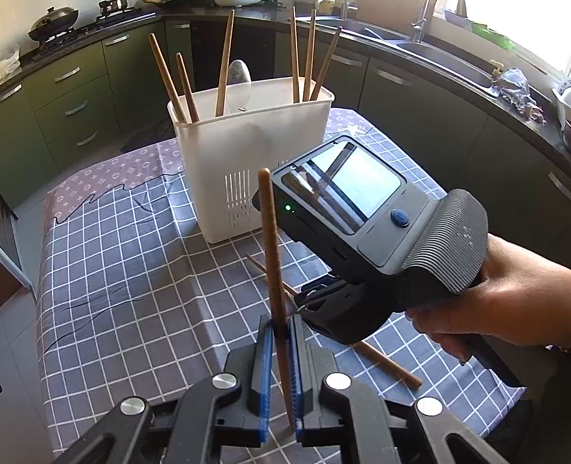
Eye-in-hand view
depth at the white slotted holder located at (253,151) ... 25.2 cm
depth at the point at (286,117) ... 23.9 cm
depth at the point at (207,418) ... 6.1 cm
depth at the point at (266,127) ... 23.8 cm
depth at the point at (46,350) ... 22.1 cm
